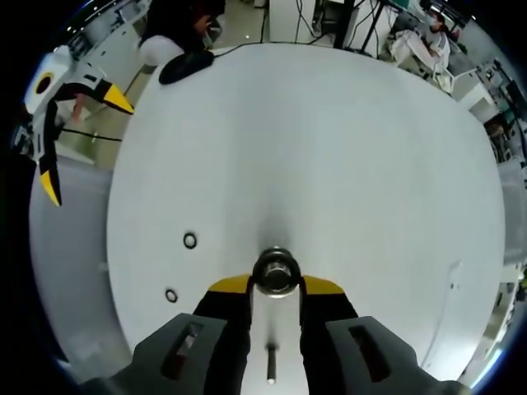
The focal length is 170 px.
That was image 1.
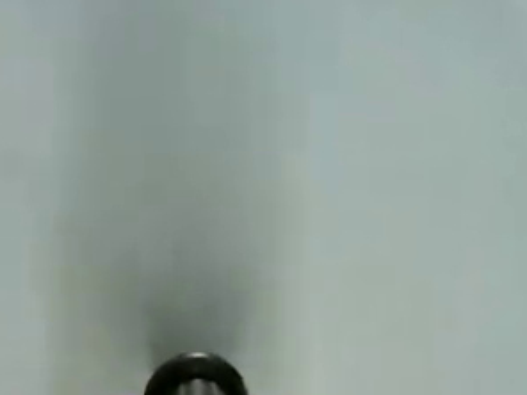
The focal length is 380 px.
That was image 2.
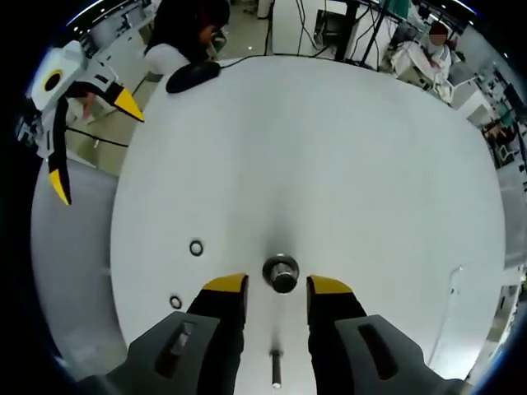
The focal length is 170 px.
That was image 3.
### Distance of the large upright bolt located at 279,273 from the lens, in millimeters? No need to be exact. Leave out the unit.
115

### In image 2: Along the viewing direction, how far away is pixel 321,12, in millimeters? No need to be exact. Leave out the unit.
190

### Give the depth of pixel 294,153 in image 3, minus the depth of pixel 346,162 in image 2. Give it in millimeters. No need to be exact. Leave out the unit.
42

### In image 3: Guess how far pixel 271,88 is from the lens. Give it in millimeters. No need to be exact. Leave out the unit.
238

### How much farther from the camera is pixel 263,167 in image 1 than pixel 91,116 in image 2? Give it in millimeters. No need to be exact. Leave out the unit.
41

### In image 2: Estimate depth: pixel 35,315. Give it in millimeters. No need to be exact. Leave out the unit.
123

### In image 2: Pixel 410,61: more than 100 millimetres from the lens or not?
yes

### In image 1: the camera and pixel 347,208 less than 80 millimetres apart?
no

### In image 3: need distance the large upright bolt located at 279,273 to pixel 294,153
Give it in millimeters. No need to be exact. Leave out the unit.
145

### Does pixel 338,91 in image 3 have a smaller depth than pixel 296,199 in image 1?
no

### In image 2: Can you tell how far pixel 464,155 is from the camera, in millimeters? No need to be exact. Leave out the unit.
183

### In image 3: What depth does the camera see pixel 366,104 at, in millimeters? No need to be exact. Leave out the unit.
232

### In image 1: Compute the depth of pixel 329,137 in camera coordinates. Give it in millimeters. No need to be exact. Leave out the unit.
197

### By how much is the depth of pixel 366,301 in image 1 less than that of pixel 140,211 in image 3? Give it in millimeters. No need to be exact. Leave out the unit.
35

